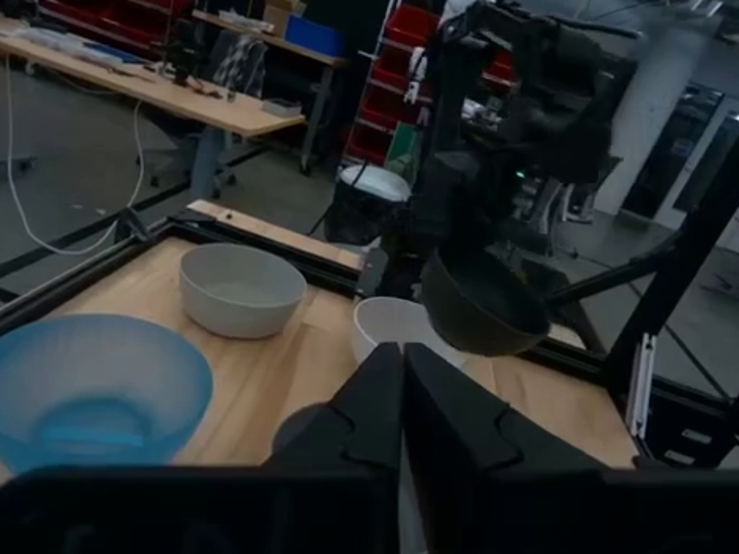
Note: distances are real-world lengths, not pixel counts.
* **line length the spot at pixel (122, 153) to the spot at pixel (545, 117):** 146.4 inches
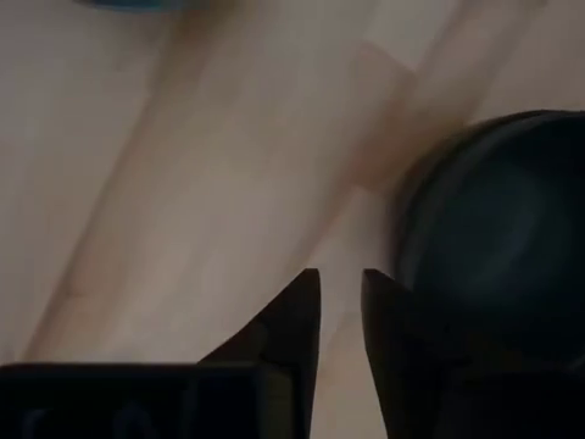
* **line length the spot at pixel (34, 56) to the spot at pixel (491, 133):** 9.4 inches
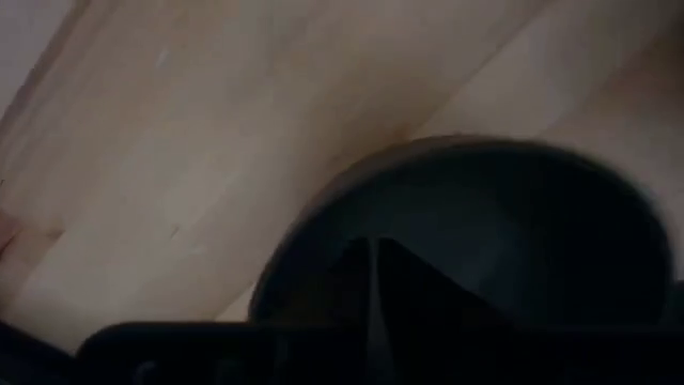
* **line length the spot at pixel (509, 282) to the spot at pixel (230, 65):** 6.6 inches
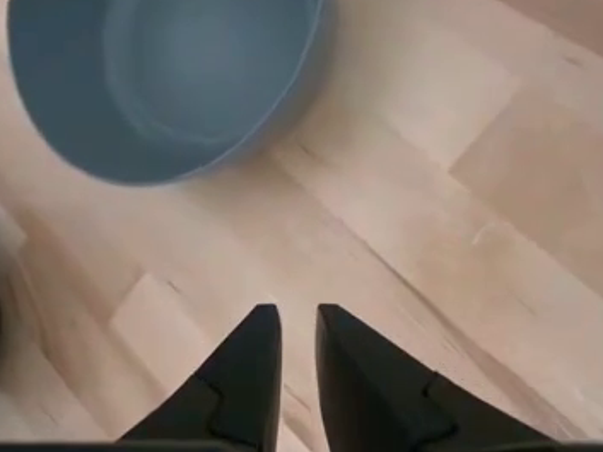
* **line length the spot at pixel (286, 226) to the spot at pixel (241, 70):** 3.2 inches
